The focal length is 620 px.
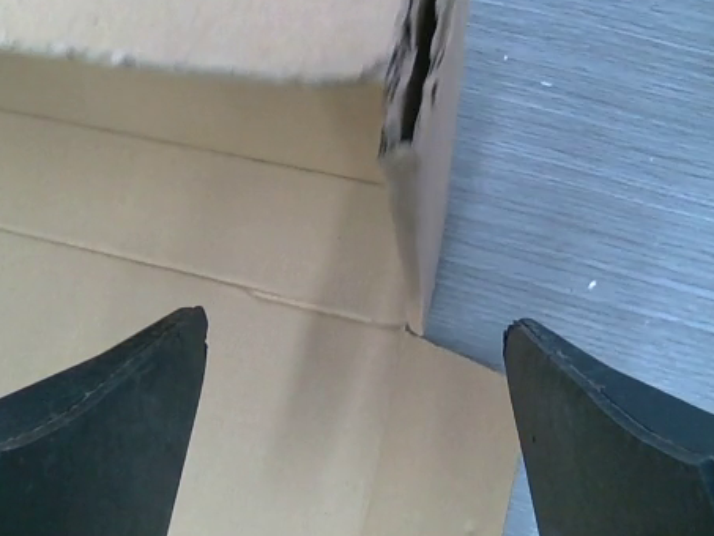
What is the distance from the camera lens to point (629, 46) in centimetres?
26.7

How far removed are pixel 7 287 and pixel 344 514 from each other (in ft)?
0.613

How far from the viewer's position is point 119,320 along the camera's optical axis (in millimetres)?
281

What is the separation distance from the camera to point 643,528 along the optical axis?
0.078 meters

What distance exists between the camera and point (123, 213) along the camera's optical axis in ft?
0.941

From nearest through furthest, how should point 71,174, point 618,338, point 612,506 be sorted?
point 612,506, point 618,338, point 71,174

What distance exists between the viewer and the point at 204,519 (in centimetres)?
26.6

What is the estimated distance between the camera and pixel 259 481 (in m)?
0.265

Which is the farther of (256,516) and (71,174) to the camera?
(71,174)

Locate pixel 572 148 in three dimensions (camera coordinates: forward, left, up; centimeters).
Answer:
(26.5, -9.4, 5.2)

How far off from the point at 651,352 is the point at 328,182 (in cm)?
15.5

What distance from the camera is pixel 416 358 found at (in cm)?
26.3

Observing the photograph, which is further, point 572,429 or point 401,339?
point 401,339

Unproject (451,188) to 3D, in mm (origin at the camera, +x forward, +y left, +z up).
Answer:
(269, -41, 35)

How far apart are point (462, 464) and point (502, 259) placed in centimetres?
8.7

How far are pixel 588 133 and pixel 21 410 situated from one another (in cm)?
24.5

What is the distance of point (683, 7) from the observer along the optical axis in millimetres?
266

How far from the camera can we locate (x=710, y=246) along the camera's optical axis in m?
0.253

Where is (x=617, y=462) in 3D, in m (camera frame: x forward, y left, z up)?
(0.086, -0.036, -0.027)

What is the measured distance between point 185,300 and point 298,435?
7.8cm

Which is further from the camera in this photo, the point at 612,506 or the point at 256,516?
the point at 256,516

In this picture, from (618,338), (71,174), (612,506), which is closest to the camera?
(612,506)

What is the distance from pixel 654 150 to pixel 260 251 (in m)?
0.177
